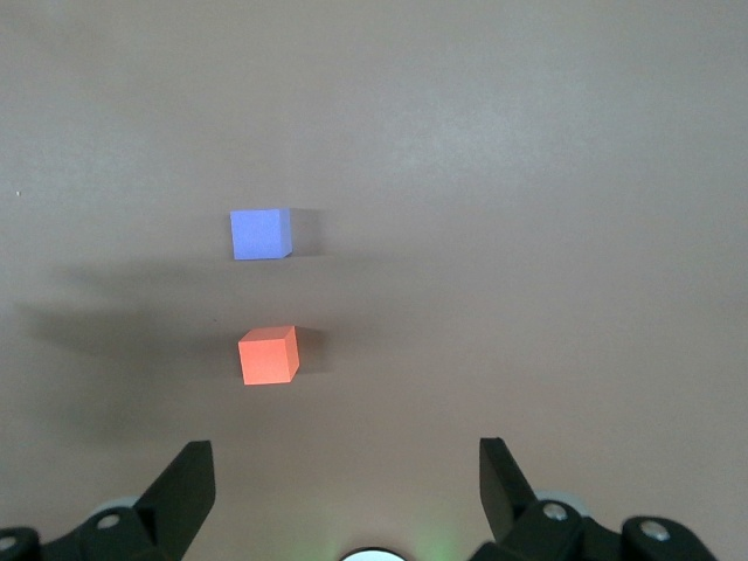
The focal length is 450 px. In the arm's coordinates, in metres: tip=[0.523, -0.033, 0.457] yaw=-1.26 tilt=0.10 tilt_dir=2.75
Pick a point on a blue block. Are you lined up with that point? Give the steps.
Blue block: pixel (261, 230)
Where the gripper would land: (386, 262)
Error right in the picture ≈ -0.152 m
Error up in the picture ≈ 0.049 m
Picture right, in the arm's axes = (cos(yaw), sin(yaw)) = (cos(-1.26), sin(-1.26)) = (0.306, -0.952)
Picture up, in the arm's axes = (-sin(yaw), cos(yaw)) = (0.952, 0.306)
Move = error right * picture right + error up * picture up = -0.152 * (0.306, -0.952) + 0.049 * (0.952, 0.306) = (0.000, 0.160) m
New position = tip + move = (0.523, -0.033) + (0.000, 0.160) = (0.523, 0.127) m
Distance to move = sqrt(0.000^2 + 0.160^2) = 0.160 m
Lined up (within 0.02 m)? 0.160 >= 0.02, so no
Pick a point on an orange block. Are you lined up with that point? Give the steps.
Orange block: pixel (269, 350)
Where the gripper would land: (386, 262)
Error right in the picture ≈ -0.152 m
Error up in the picture ≈ -0.107 m
Picture right, in the arm's axes = (cos(yaw), sin(yaw)) = (cos(-1.26), sin(-1.26)) = (0.306, -0.952)
Picture up, in the arm's axes = (-sin(yaw), cos(yaw)) = (0.952, 0.306)
Move = error right * picture right + error up * picture up = -0.152 * (0.306, -0.952) + (-0.107) * (0.952, 0.306) = (-0.148, 0.112) m
New position = tip + move = (0.523, -0.033) + (-0.148, 0.112) = (0.375, 0.079) m
Distance to move = sqrt((-0.148)^2 + 0.112^2) = 0.186 m
Lined up (within 0.02 m)? 0.186 >= 0.02, so no
